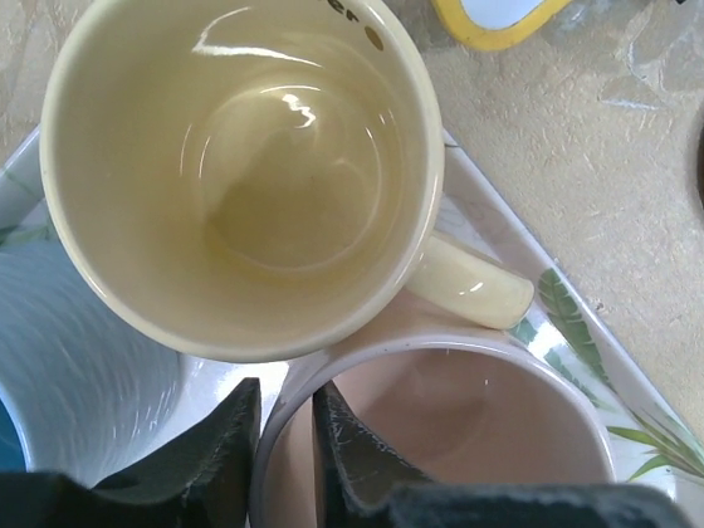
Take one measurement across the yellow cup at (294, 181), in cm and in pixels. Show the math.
True span ≈ 7.9 cm
Edge pixels: (43, 181), (440, 181)
Apparent span = 440 − 43 = 397 px
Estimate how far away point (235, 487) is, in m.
0.091
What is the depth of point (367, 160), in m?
0.172
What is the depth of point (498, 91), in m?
0.177
